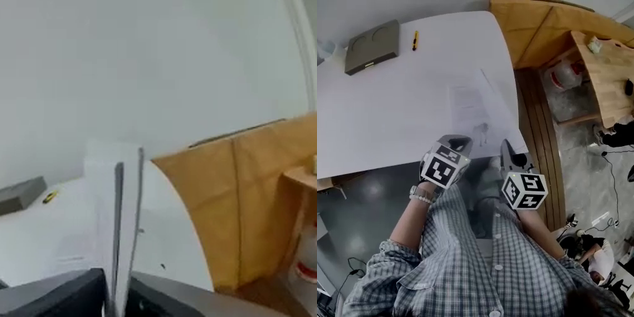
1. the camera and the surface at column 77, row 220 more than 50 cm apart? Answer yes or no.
No.
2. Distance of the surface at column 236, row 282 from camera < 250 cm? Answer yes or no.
Yes.
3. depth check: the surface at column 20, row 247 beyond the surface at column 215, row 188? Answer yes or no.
No.
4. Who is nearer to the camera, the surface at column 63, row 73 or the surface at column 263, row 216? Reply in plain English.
The closer one is the surface at column 63, row 73.
